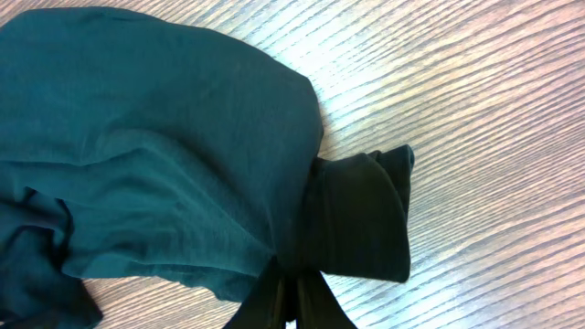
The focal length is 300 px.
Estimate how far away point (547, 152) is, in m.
0.237
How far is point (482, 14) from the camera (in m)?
0.234
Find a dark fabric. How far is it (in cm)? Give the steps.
Pixel: (167, 183)
Edges: (206, 29), (206, 287)
Size in the image = 287 - 29 = 258 px
Physical size ≈ 23.0 cm
Depth = focal length × physical size / size in the image = 300 × 23.0 / 258 = 26.7 cm
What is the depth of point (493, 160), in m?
0.243
